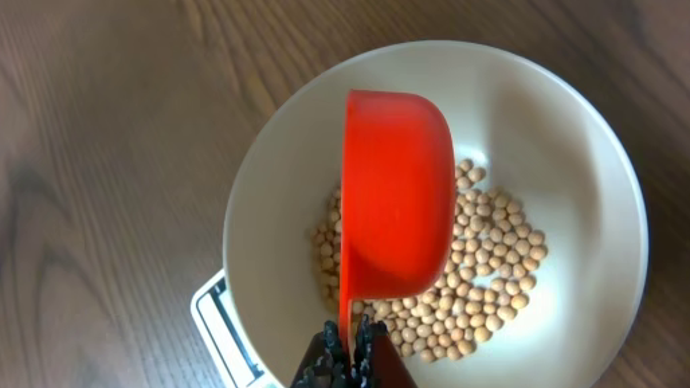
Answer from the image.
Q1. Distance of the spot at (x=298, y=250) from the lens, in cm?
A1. 23.8

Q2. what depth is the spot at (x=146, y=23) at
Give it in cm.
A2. 40.9

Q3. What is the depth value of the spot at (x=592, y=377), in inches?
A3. 5.5

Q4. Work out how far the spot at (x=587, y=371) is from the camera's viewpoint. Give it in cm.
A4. 14.4

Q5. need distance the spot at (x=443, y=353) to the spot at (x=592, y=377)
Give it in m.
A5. 0.080

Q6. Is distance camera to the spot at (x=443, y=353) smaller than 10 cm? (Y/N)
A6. N

